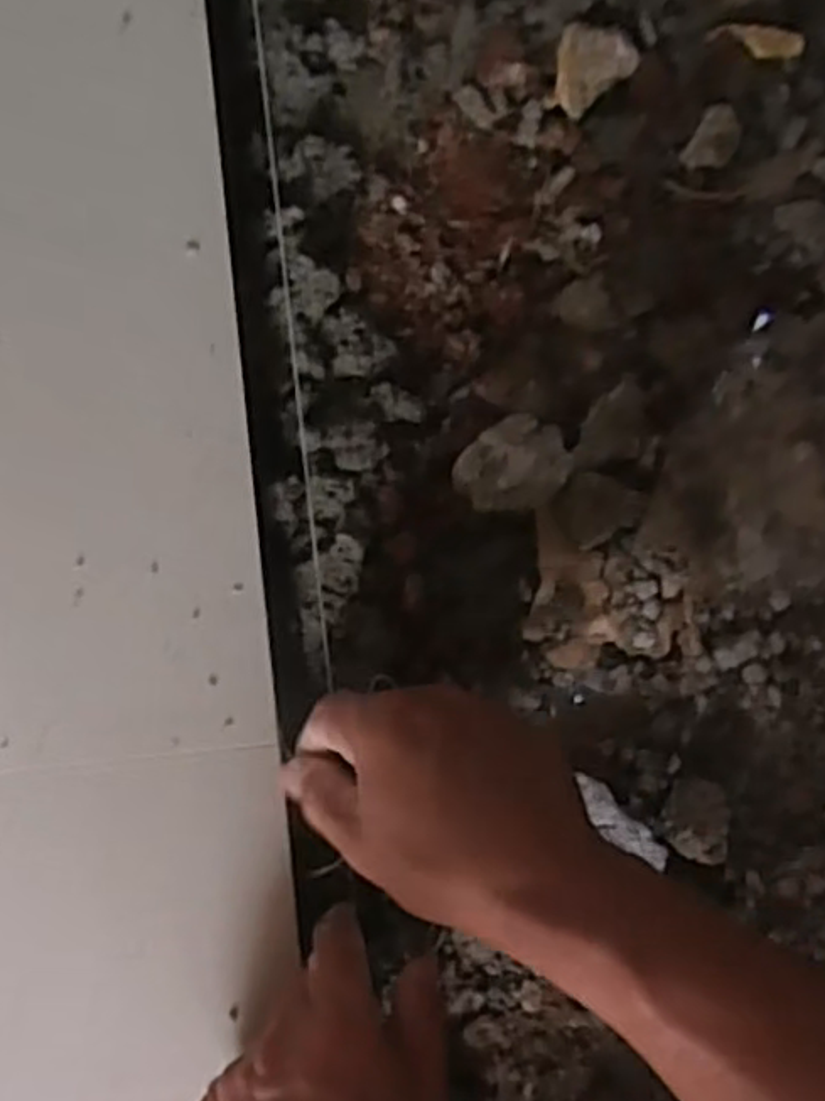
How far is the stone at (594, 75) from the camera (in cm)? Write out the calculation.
Edge pixels: (577, 22), (577, 121)
True span ≈ 4.1 cm
Apparent span = 121 − 22 = 99 px
Focal length ≈ 990 px
Distance from the camera = focal length × true span / apparent span = 990 × 4.1 / 99 = 41.0 cm
